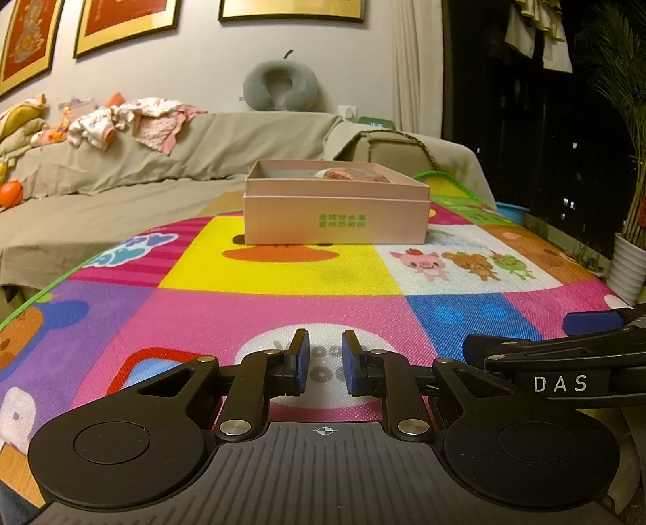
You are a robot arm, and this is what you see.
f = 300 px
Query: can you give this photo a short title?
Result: gripper facing a pink box
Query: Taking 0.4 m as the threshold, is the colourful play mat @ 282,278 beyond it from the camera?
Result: Nope
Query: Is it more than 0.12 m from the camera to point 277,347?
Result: Yep
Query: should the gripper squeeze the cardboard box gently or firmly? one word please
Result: gently
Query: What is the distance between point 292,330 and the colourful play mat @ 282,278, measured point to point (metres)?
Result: 0.073 m
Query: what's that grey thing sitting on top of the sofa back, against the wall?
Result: it's a grey u-shaped neck pillow.
